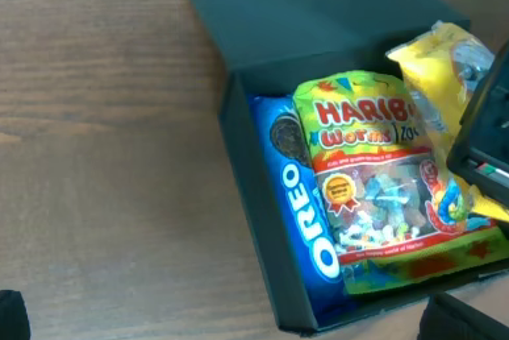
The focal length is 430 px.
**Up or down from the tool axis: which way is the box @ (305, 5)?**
up

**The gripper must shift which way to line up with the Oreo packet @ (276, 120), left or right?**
right

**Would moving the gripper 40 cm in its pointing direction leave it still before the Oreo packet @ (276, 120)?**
no

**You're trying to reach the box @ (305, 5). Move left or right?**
right

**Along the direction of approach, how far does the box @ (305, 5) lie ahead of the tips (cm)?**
31.2 cm

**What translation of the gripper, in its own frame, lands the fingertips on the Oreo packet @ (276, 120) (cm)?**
right: 4.4 cm, then down: 4.3 cm, then forward: 23.8 cm

